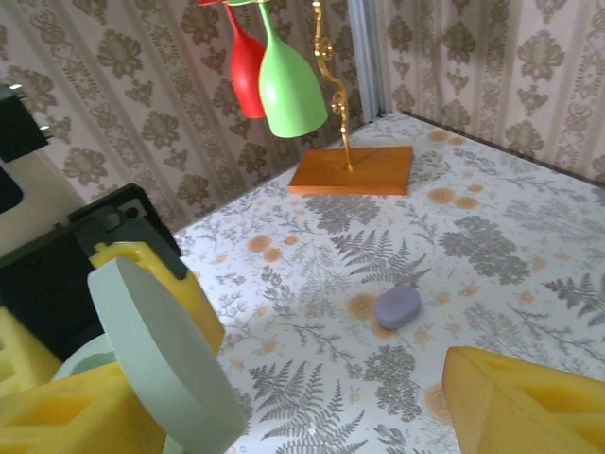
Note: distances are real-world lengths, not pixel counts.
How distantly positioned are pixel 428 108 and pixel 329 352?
0.561 m

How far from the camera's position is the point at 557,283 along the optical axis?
1.435 ft

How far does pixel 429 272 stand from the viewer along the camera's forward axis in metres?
0.492

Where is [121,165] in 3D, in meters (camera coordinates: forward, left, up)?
(0.659, 0.330, 0.109)

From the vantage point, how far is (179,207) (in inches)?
29.79

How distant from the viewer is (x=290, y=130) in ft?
1.610

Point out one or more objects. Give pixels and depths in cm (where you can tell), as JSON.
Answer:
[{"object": "red glass", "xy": [244, 76]}, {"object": "flowered table", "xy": [492, 236], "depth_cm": 51.0}, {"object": "green glass", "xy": [291, 85]}]

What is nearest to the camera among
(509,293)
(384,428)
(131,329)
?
(131,329)

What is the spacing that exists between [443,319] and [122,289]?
1.383 ft

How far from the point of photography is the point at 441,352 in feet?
1.347

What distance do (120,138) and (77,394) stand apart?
65.7 centimetres

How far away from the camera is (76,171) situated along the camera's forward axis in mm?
624

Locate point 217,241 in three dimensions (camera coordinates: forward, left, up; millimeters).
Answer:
(644, 152, -26)

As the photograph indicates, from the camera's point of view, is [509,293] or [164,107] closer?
[509,293]

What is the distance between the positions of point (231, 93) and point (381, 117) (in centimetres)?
33.7

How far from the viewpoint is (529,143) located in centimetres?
60.8

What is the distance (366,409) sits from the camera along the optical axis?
1.266ft

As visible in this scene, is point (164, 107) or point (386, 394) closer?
point (386, 394)
